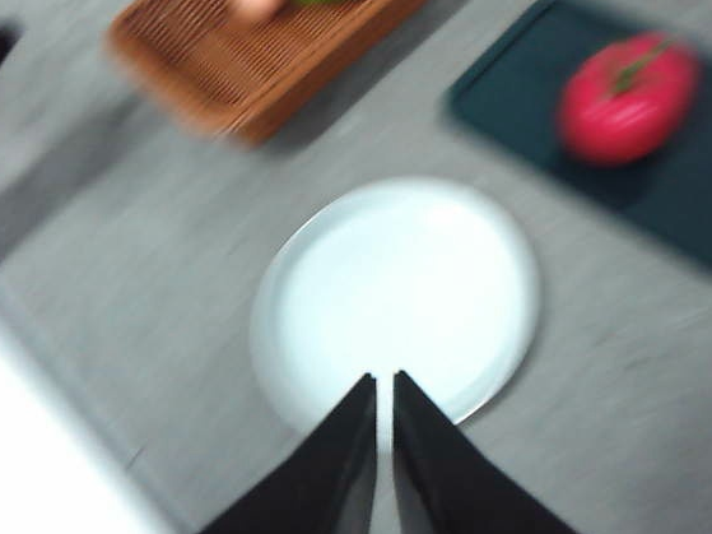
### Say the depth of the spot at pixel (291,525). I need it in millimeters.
~71 millimeters.

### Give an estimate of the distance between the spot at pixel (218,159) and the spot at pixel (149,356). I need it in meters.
~0.177 meters.

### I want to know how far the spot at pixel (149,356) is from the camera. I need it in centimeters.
~43.0 centimeters.

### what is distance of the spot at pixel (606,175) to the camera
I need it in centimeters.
~41.5 centimeters.

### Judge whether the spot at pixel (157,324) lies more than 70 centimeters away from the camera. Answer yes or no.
No.

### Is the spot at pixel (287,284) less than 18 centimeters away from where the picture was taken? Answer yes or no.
No.

